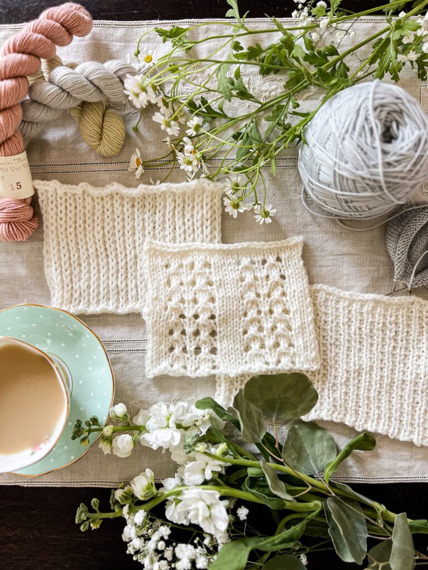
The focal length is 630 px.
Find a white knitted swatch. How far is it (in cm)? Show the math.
Pixel: (117, 237)
Edges: (45, 266), (222, 191)
Size in pixels = √((222 - 45)² + (266 - 191)²) = 192 px
Real size ≈ 17.7 cm
Depth = focal length · real size / size in pixels = 630 · 17.7 / 192 = 58.1 cm
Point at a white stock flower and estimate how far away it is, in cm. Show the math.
Pixel: (204, 510)
Edges: (182, 494), (227, 527)
Size in pixels = √((227 - 182)² + (527 - 494)²) = 56 px
Real size ≈ 4.4 cm
Depth = focal length · real size / size in pixels = 630 · 4.4 / 56 = 49.5 cm
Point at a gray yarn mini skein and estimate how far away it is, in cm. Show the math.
Pixel: (74, 92)
Edges: (23, 112), (134, 68)
Size in pixels = √((134 - 23)² + (112 - 68)²) = 119 px
Real size ≈ 10.3 cm
Depth = focal length · real size / size in pixels = 630 · 10.3 / 119 = 54.5 cm
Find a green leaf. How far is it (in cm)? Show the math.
Pixel: (281, 395)
Edges: (243, 391), (317, 399)
Size in pixels = √((317 - 243)² + (399 - 391)²) = 74 px
Real size ≈ 5.9 cm
Depth = focal length · real size / size in pixels = 630 · 5.9 / 74 = 50.2 cm
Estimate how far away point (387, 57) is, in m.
0.52
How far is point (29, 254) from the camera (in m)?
0.59
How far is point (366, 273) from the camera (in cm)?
58.5
